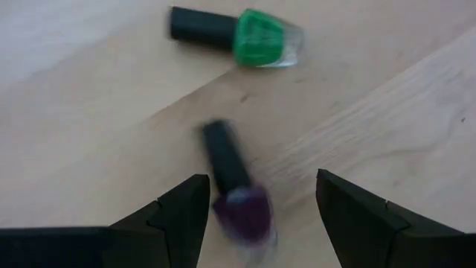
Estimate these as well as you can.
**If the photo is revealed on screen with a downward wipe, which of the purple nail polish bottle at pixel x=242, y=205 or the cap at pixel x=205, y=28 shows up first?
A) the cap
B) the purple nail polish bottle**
A

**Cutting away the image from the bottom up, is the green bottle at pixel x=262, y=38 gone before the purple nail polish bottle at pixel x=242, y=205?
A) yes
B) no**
B

